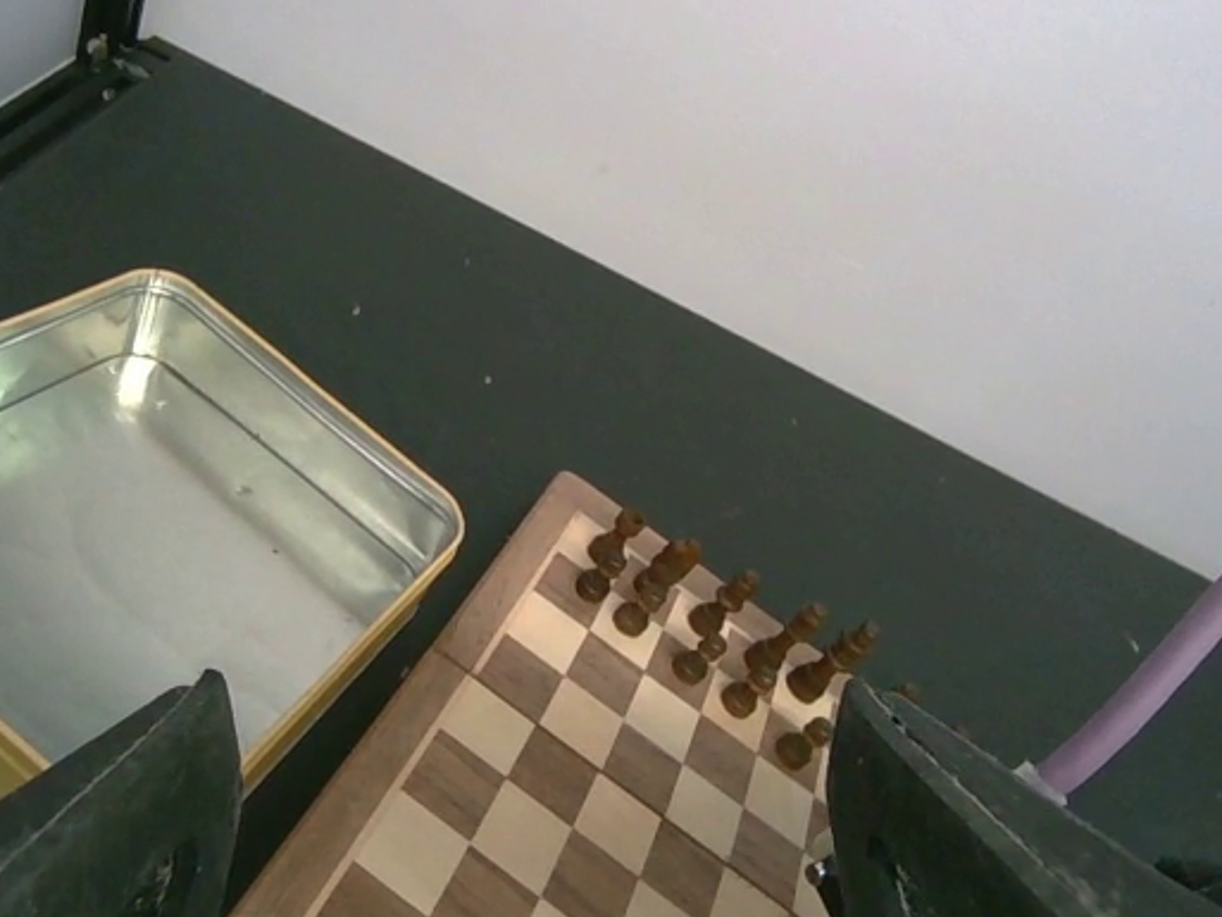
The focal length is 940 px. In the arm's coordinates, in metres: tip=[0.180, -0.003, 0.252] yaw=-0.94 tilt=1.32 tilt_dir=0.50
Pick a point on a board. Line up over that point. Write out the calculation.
Board: pixel (558, 811)
Going straight down, the gripper lands: below the image
Gap right in the image ≈ 0.119 m
Gap up in the image ≈ 0.115 m
Image right, in the arm's axes = (cos(yaw), sin(yaw)) = (cos(-0.94), sin(-0.94)) = (0.590, -0.808)
Image up, in the arm's axes = (-sin(yaw), cos(yaw)) = (0.808, 0.590)
Move = gap right · image right + gap up · image up = 0.119 · (0.590, -0.808) + 0.115 · (0.808, 0.590) = (0.163, -0.028) m
New position = tip + move = (0.180, -0.003) + (0.163, -0.028) = (0.343, -0.031) m
Distance to move = √(0.163² + (-0.028)²) = 0.165 m
Lined up to begin with (within 0.02 m)? 0.165 ≥ 0.02, so no
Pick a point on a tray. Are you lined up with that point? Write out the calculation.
Tray: pixel (91, 501)
Going straight down, the gripper lands: below the image
Gap right in the image ≈ -0.081 m
Gap up in the image ≈ 0.210 m
Image right, in the arm's axes = (cos(yaw), sin(yaw)) = (cos(-0.94), sin(-0.94)) = (0.590, -0.808)
Image up, in the arm's axes = (-sin(yaw), cos(yaw)) = (0.808, 0.590)
Move = gap right · image right + gap up · image up = -0.081 · (0.590, -0.808) + 0.210 · (0.808, 0.590) = (0.122, 0.189) m
New position = tip + move = (0.180, -0.003) + (0.122, 0.189) = (0.302, 0.186) m
Distance to move = √(0.122² + 0.189²) = 0.225 m
Lined up (within 0.02 m)? 0.225 ≥ 0.02, so no
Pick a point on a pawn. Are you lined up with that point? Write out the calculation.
Pawn: pixel (732, 596)
Going straight down, the gripper lands: below the image
Gap right in the image ≈ 0.195 m
Gap up in the image ≈ 0.221 m
Image right, in the arm's axes = (cos(yaw), sin(yaw)) = (cos(-0.94), sin(-0.94)) = (0.590, -0.808)
Image up, in the arm's axes = (-sin(yaw), cos(yaw)) = (0.808, 0.590)
Move = gap right · image right + gap up · image up = 0.195 · (0.590, -0.808) + 0.221 · (0.808, 0.590) = (0.294, -0.027) m
New position = tip + move = (0.180, -0.003) + (0.294, -0.027) = (0.474, -0.030) m
Distance to move = √(0.294² + (-0.027)²) = 0.295 m
Lined up (within 0.02 m)? 0.295 ≥ 0.02, so no
